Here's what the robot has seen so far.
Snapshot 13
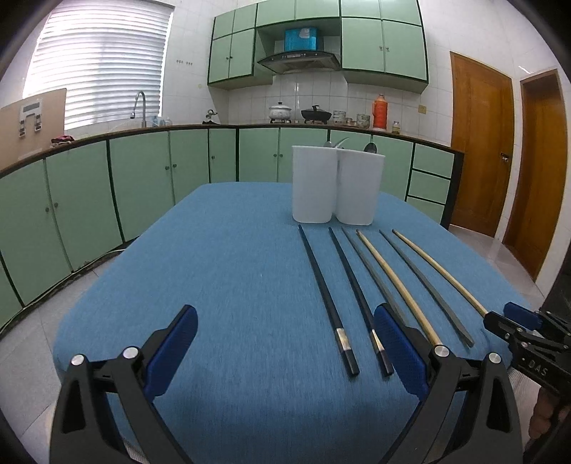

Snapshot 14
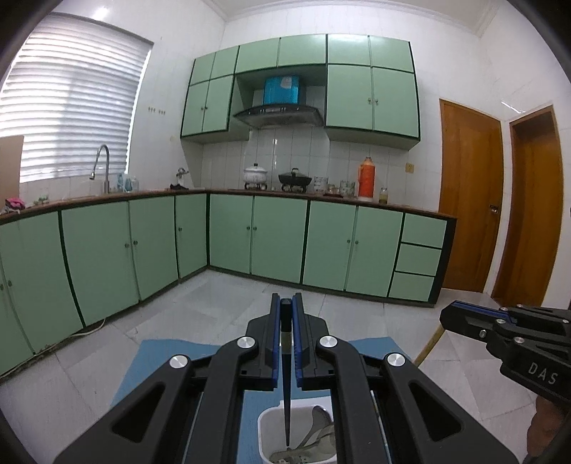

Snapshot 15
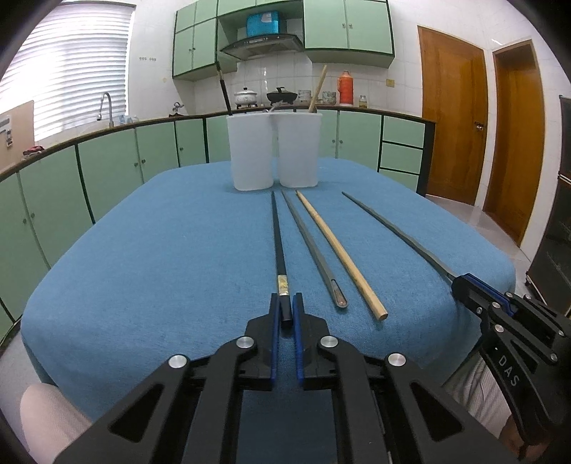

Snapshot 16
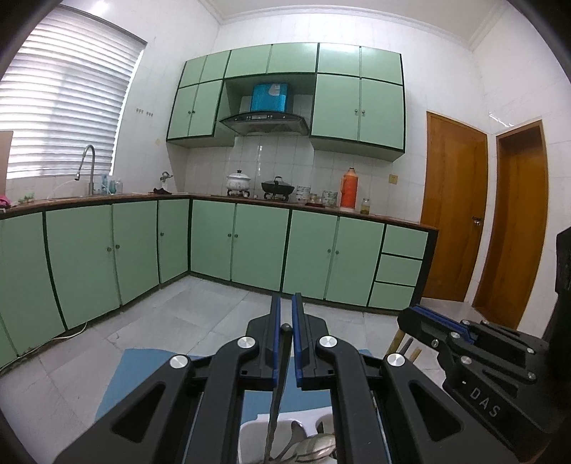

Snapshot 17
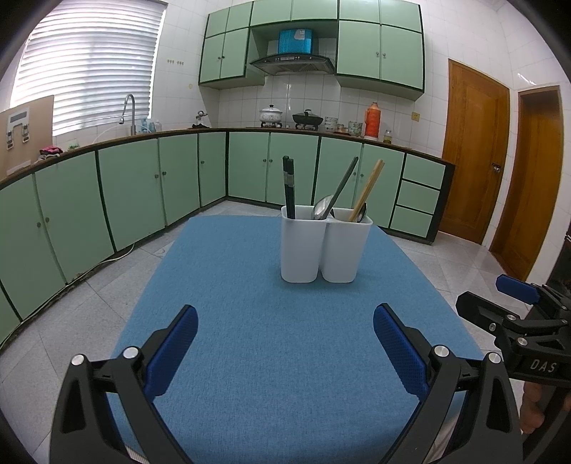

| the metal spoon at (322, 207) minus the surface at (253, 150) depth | -1.563m |
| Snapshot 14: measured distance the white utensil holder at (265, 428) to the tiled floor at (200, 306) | 1.419m |
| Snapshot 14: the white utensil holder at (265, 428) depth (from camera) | 0.148m |
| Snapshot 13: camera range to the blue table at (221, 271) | 0.222m |
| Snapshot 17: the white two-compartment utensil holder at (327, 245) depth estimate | 0.354m |
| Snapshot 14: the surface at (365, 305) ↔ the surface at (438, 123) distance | 1.908m |
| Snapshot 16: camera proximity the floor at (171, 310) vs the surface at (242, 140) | the floor at (171, 310) |
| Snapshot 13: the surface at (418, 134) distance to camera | 1.725m |
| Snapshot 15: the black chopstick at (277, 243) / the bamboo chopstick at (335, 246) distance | 0.052m |
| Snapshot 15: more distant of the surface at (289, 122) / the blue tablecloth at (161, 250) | the surface at (289, 122) |
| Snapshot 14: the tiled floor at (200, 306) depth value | 1.413m |
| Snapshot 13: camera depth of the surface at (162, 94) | 1.491m |
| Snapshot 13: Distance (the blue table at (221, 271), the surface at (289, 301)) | 0.081m |
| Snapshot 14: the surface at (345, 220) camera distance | 1.568m |
